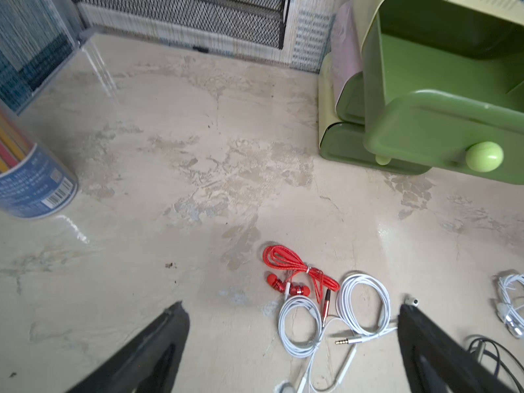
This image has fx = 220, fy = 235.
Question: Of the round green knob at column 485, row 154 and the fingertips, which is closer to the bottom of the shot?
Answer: the fingertips

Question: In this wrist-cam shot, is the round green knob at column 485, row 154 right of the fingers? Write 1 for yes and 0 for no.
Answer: 1

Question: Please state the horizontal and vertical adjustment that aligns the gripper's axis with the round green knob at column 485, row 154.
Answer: 0.153 metres right / 0.033 metres up

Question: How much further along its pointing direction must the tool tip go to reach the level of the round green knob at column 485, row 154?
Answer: 0.106 metres

